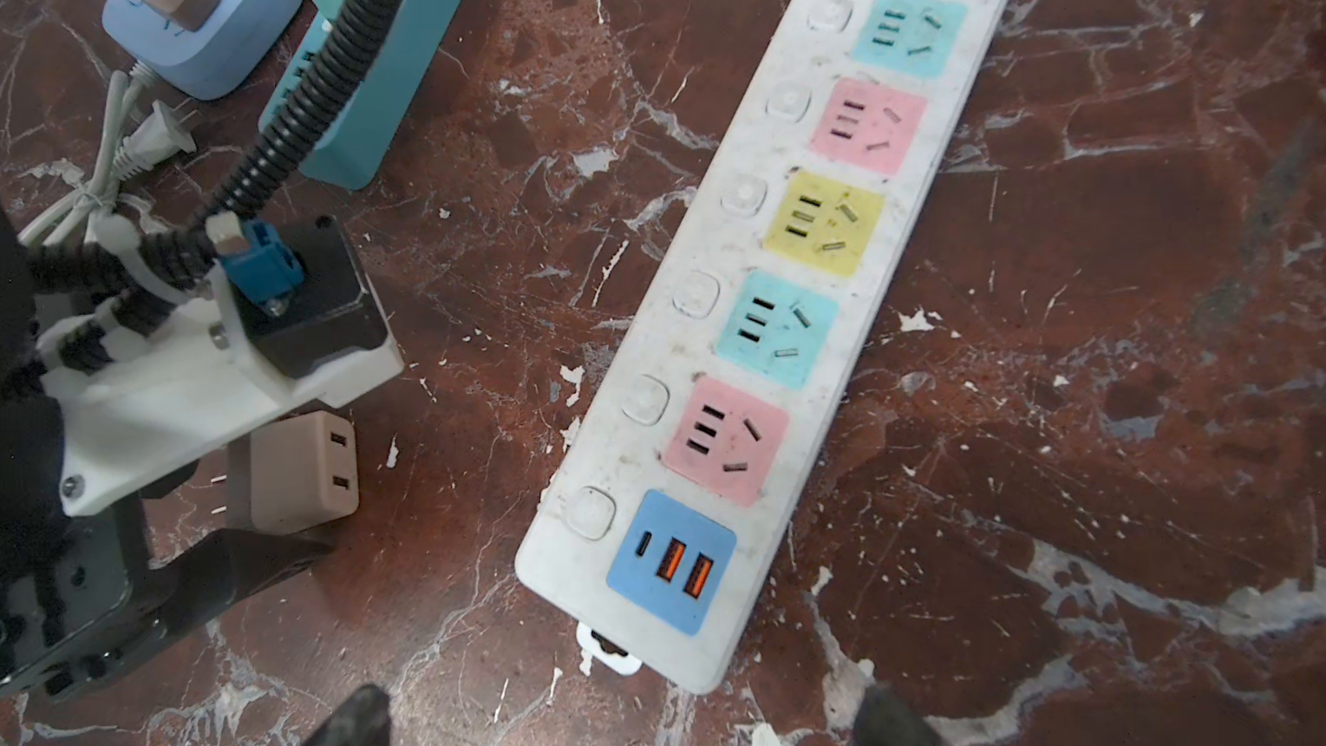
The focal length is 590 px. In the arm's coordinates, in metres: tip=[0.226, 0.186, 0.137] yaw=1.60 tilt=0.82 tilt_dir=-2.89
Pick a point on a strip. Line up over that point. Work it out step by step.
Strip: at (822, 223)
Where the gripper would land: (681, 651)
Offset right in the picture ≈ 0.058 m
Offset up in the picture ≈ 0.136 m
Picture right, in the arm's axes = (cos(yaw), sin(yaw)) = (cos(1.60), sin(1.60)) = (-0.029, 1.000)
Picture up, in the arm's axes = (-sin(yaw), cos(yaw)) = (-1.000, -0.029)
Move = offset right × picture right + offset up × picture up = 0.058 × (-0.029, 1.000) + 0.136 × (-1.000, -0.029) = (-0.138, 0.054) m
Target = tip + move = (0.226, 0.186) + (-0.138, 0.054) = (0.088, 0.240) m
Distance to move = √((-0.138)² + 0.054²) = 0.148 m
Lined up already (within 0.02 m)? 0.148 ≥ 0.02, so no
